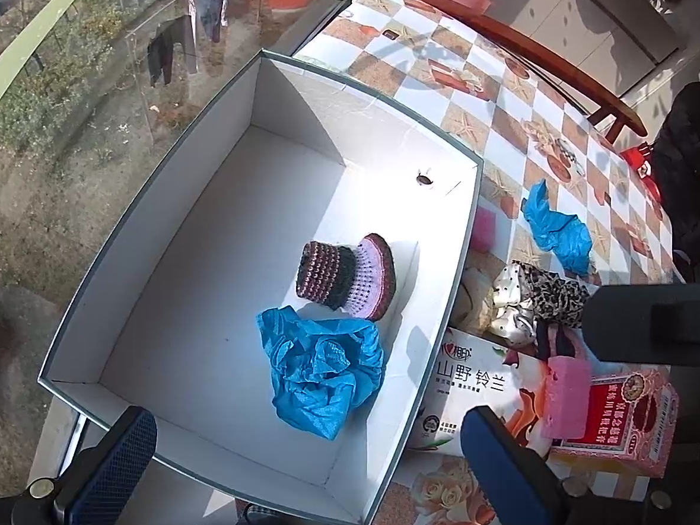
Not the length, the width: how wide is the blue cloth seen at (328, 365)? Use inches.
3.3 in
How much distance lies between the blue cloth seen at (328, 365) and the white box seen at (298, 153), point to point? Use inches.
8.1 in
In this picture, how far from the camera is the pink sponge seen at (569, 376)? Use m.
0.238 m
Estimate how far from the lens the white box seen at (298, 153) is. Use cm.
32.6 cm
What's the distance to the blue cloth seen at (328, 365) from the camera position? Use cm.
23.7 cm
